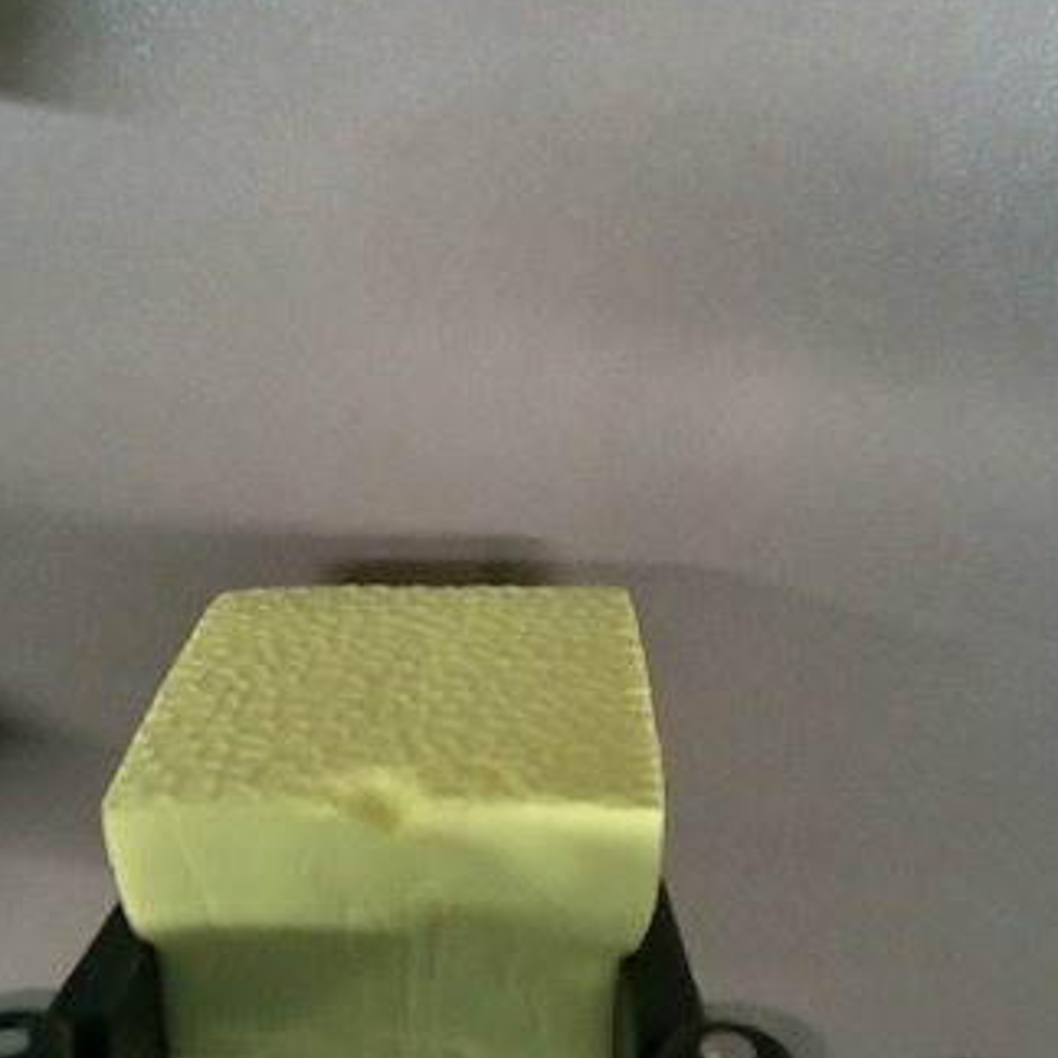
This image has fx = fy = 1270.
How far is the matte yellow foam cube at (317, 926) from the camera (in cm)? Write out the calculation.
Physical span ≈ 5.5 cm
Endpoints: (135, 926), (646, 926)
Span in pixels = 646 − 135 = 511 px
Depth = focal length × physical span ÷ span in pixels = 1270 × 5.5 ÷ 511 = 13.7 cm
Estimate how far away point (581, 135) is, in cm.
18.1
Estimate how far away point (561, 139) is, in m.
0.181
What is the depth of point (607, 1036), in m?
0.136
